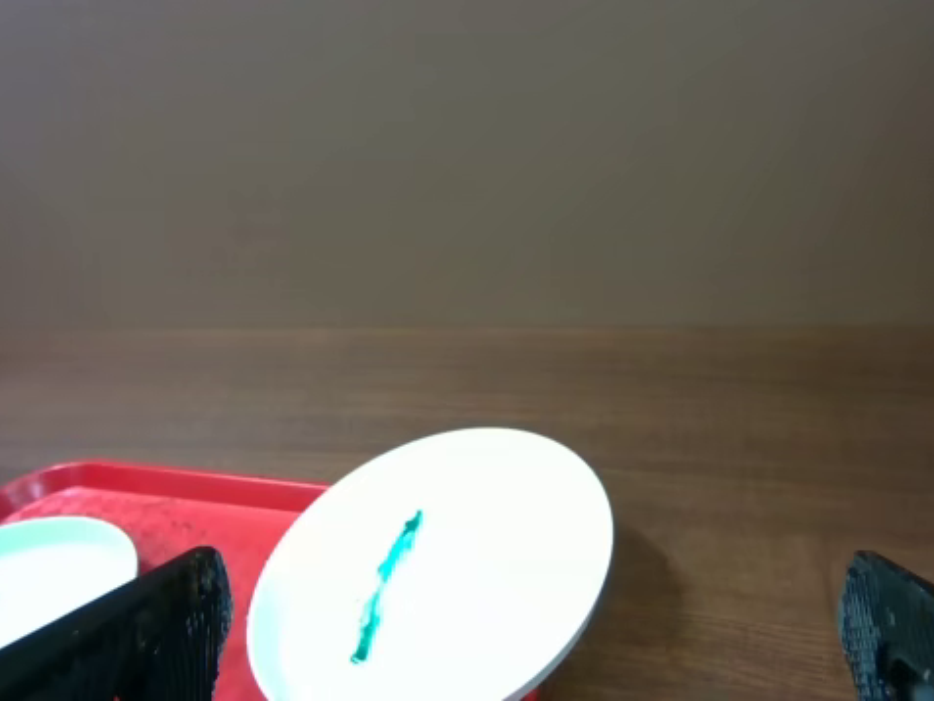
Advance the TCP 100 mm along its approach direction: would it remain short of the red tray at (171, 494)? -> Yes
Advance the TCP 500 mm along its approach direction: would it remain short of the pale plate at (12, 564)? -> No
Advance the TCP 100 mm along its approach direction: would it remain short of the white plate at (482, 545)? -> Yes
Which direction, left or right, aligns the end effector with the red tray at (171, 494)? -> Left
